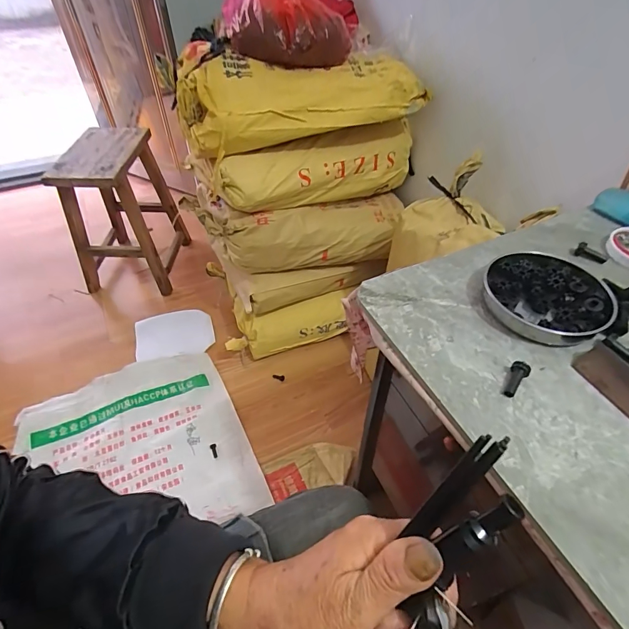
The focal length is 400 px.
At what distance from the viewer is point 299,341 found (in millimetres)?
1378

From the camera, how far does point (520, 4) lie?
1242mm

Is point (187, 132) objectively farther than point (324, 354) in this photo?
No

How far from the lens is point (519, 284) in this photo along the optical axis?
48.6cm

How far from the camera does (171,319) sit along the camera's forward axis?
1549mm

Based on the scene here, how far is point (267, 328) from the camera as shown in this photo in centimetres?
133.4

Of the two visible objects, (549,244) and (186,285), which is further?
(186,285)

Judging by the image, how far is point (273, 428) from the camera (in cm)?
122.4

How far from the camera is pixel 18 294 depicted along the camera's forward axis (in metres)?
1.75

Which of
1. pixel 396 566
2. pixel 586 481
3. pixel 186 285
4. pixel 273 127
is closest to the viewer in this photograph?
pixel 396 566

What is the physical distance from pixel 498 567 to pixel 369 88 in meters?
1.03

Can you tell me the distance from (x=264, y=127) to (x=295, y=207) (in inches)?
9.43

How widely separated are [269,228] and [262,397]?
54.4 cm

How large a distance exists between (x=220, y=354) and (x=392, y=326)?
42.65 inches

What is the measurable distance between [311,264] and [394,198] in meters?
0.38

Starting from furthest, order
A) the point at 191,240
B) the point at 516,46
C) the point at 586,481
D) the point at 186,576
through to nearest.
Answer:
the point at 191,240 → the point at 516,46 → the point at 586,481 → the point at 186,576

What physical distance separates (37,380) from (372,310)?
1468 millimetres

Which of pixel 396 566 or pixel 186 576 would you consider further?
pixel 186 576

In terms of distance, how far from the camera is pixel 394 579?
0.667ft

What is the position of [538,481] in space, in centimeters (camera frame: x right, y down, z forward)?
(19.0, 14.2, 33.8)

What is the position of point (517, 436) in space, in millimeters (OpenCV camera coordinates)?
(186, 112, 365)

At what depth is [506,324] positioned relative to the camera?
0.45 metres

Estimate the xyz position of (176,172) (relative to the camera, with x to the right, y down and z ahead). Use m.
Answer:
(-0.753, -0.769, 2.161)
